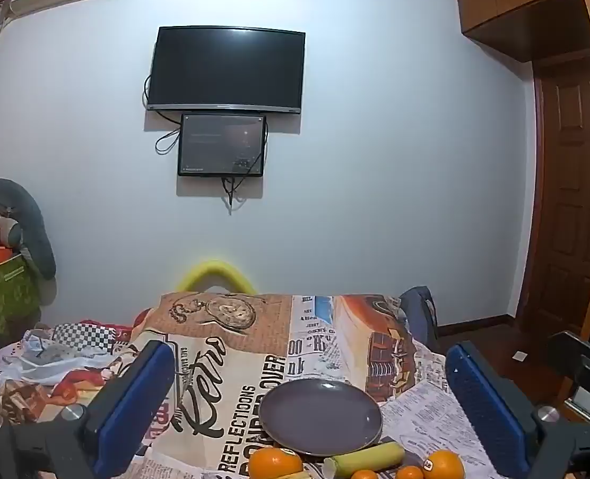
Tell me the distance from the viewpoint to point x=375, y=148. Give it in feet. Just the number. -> 5.4
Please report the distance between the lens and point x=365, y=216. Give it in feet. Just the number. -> 5.6
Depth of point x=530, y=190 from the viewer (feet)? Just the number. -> 6.2
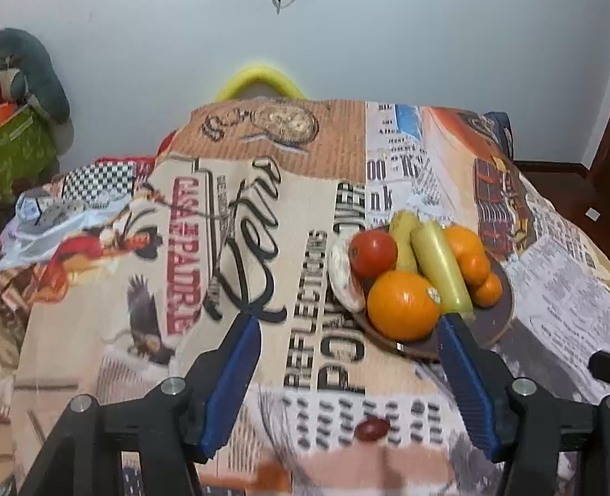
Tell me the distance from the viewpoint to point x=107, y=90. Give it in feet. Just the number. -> 3.8
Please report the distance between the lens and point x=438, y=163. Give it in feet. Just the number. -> 1.7
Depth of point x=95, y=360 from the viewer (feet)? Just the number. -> 0.9
